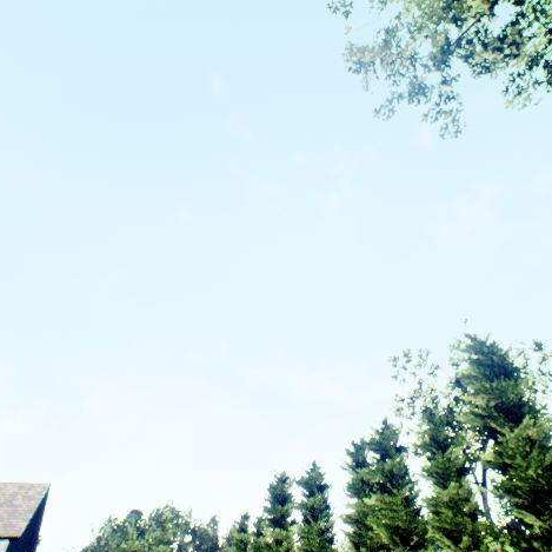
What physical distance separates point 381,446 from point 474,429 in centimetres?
2179

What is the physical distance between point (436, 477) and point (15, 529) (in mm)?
30155

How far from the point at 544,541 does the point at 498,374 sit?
7.63 m

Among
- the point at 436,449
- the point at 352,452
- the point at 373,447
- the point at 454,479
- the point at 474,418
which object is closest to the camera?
the point at 474,418

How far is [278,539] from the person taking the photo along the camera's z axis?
133ft

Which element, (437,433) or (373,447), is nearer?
(437,433)

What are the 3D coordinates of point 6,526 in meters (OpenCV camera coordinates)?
(-19.37, 18.06, 31.00)

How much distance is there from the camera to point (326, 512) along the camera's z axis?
34.3 m

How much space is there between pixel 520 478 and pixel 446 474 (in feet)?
19.4

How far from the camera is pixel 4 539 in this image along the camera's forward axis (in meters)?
30.0

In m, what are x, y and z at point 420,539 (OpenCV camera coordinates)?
(9.16, 16.21, 24.14)

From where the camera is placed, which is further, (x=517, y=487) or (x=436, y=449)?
(x=436, y=449)

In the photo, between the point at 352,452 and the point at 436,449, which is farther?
the point at 352,452

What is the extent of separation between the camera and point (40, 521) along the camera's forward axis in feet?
122

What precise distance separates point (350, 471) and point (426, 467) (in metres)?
8.91

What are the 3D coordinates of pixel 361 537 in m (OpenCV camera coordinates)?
(6.55, 19.01, 28.96)

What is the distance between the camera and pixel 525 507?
699 inches

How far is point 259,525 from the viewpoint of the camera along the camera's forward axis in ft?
157

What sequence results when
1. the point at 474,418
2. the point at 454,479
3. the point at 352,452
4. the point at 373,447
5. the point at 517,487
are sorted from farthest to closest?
the point at 352,452 > the point at 373,447 > the point at 454,479 > the point at 474,418 > the point at 517,487

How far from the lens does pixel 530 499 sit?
56.4 ft

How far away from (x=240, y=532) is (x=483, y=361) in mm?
47158

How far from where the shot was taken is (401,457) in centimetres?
2678

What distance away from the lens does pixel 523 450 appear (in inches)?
697
